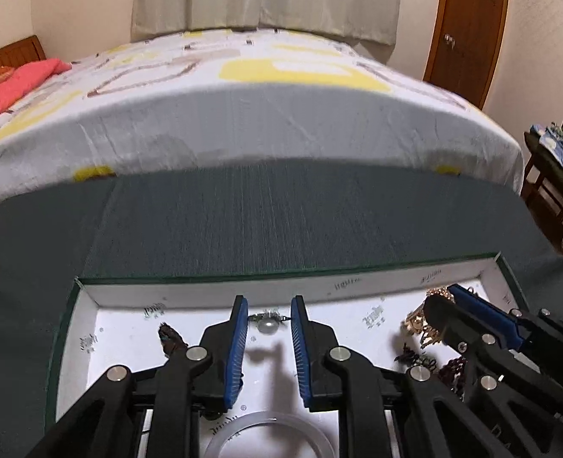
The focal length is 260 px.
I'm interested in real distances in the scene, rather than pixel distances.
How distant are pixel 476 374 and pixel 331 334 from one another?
0.221 ft

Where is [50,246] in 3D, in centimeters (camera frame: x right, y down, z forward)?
(-24.8, 1.6, 20.0)

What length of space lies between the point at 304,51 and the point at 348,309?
2.157 ft

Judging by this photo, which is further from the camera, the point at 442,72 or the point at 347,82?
the point at 442,72

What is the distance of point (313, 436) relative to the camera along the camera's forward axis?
106 mm

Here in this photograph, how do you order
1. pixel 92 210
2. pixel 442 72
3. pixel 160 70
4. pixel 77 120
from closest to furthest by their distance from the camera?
pixel 92 210, pixel 77 120, pixel 160 70, pixel 442 72

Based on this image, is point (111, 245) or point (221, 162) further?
point (221, 162)

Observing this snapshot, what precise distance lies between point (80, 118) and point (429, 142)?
52.3 cm

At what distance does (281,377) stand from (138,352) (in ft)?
0.30

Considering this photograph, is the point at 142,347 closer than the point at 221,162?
Yes

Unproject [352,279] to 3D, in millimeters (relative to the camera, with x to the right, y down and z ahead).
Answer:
(45, 31, 158)

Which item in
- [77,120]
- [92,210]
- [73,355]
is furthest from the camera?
[77,120]

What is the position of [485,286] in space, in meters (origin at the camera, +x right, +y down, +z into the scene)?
(0.187, 0.049, 0.181)

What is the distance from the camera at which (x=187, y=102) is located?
0.29 meters

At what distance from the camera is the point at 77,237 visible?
0.21 meters

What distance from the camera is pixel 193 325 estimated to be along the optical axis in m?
0.15

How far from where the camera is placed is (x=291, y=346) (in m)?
0.15

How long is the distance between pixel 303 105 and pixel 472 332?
0.994 feet

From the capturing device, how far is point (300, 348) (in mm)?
87

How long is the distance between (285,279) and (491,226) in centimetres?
31.0

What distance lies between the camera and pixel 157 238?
0.731ft

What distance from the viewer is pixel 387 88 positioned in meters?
0.34

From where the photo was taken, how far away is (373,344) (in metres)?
0.15
